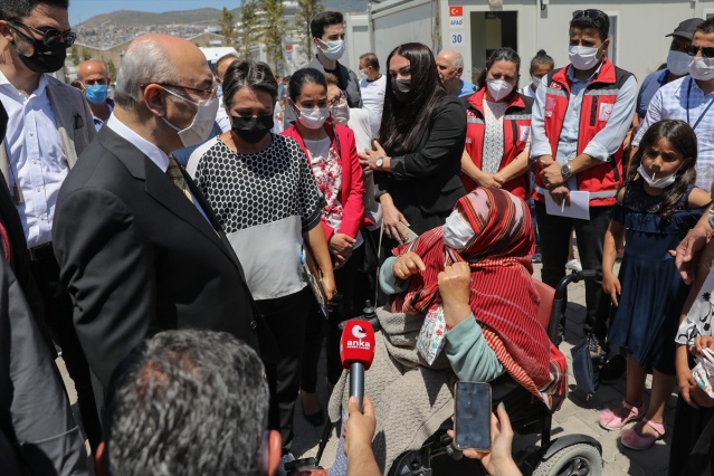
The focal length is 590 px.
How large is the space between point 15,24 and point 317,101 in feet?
4.87

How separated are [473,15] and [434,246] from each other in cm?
1438

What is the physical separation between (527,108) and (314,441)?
285cm

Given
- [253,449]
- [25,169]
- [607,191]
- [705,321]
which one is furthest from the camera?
[607,191]

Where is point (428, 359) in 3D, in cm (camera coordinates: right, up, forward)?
(29, -50, 242)

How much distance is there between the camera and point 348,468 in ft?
5.42

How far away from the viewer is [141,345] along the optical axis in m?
1.25

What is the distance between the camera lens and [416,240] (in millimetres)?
2908

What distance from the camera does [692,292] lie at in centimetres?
247

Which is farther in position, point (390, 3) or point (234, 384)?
point (390, 3)

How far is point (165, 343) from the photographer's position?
4.02ft

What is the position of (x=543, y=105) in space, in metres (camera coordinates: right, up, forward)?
(1.30, 0.92, 4.10)

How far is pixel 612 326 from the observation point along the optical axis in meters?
3.25

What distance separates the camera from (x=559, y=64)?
13945mm

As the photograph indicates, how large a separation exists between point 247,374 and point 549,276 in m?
3.42

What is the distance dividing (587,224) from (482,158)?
94cm

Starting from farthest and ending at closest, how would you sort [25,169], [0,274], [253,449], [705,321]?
[25,169]
[705,321]
[0,274]
[253,449]

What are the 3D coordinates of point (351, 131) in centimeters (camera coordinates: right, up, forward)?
(-3, 65, 359)

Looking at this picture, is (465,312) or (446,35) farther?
(446,35)

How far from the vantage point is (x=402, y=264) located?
268cm

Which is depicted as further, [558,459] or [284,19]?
[284,19]

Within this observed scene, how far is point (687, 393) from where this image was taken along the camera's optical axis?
2.33m

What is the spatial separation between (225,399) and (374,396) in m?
1.61
